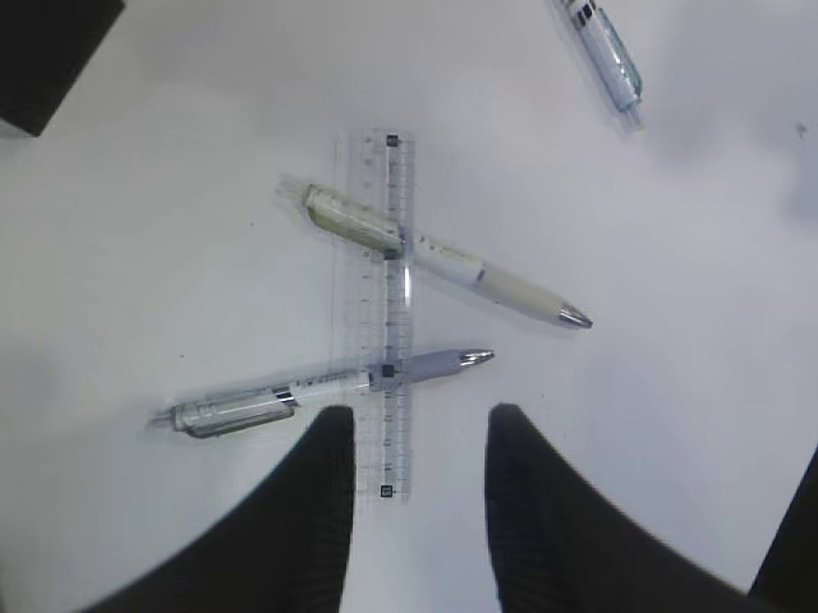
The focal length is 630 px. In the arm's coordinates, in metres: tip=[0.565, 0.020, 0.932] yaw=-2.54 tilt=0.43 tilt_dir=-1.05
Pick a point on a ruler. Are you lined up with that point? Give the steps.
Ruler: pixel (373, 281)
Going straight down, the gripper lands at: (403, 379)
Error right in the picture ≈ -0.013 m
Error up in the picture ≈ 0.043 m
Picture right, in the arm's axes = (cos(yaw), sin(yaw)) = (cos(-2.54), sin(-2.54)) = (-0.824, -0.566)
Picture up, in the arm's axes = (-sin(yaw), cos(yaw)) = (0.566, -0.824)
Move = error right × picture right + error up × picture up = -0.013 × (-0.824, -0.566) + 0.043 × (0.566, -0.824) = (0.035, -0.028) m
Target = tip + move = (0.565, 0.020) + (0.035, -0.028) = (0.600, -0.008) m
Length of the move = √(0.035² + (-0.028)²) = 0.045 m
Lined up (within 0.02 m)? 0.045 ≥ 0.02, so no
